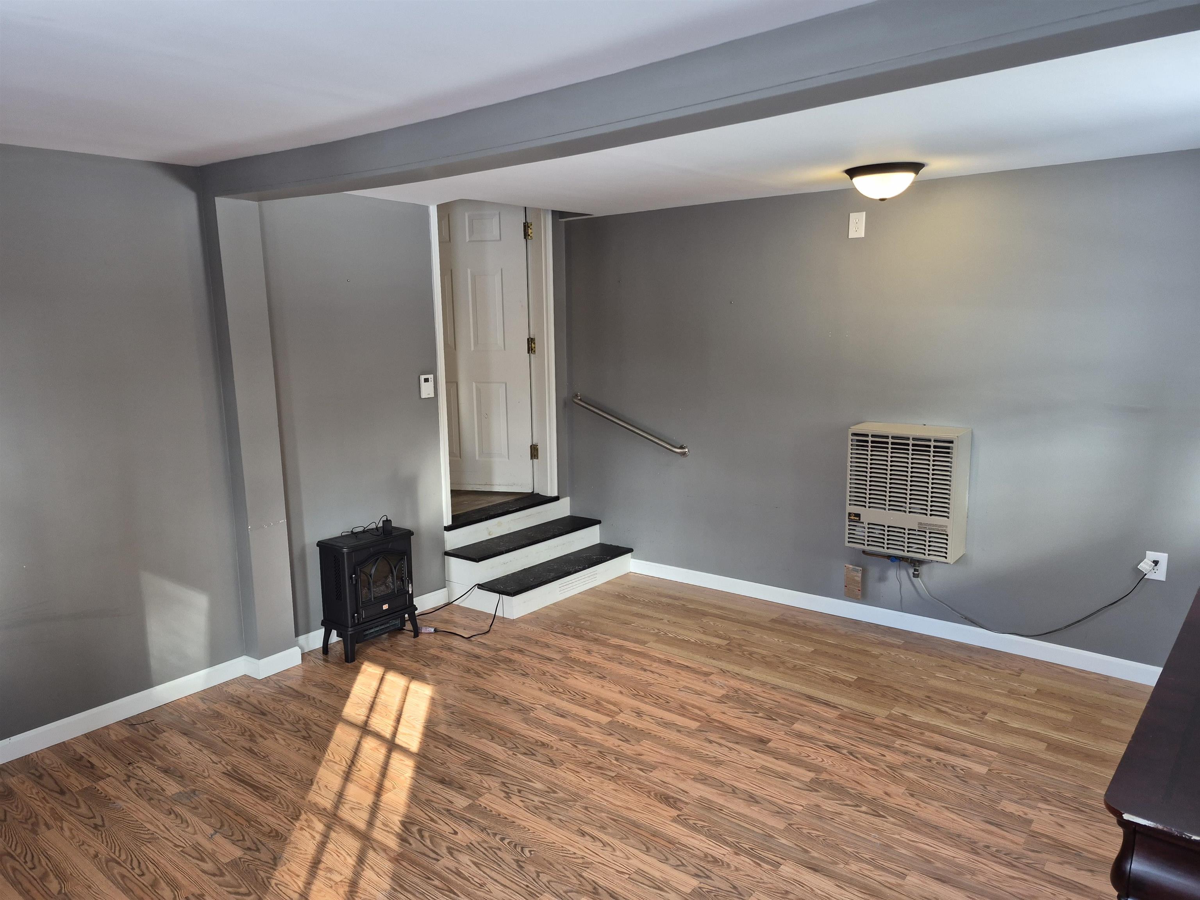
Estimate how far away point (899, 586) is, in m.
4.10
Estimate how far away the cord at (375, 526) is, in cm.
403.4
